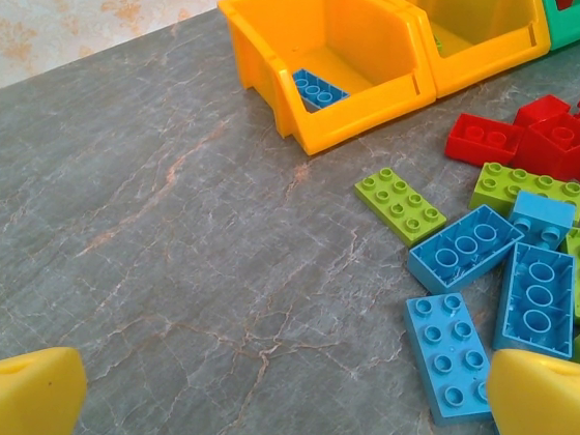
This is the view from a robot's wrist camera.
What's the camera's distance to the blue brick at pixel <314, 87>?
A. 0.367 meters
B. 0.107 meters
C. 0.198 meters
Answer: A.
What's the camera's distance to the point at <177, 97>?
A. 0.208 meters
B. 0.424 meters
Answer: B.
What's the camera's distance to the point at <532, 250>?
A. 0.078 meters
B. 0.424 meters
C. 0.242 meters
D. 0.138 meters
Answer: C.
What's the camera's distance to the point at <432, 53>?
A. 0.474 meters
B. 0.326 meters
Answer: B.
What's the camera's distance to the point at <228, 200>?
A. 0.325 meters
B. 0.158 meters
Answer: A.
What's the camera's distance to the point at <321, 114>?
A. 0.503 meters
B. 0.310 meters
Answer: B.
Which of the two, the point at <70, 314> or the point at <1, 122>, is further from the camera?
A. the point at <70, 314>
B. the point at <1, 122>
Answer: B.
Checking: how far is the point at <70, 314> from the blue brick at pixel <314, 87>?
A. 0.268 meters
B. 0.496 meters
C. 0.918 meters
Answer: A.
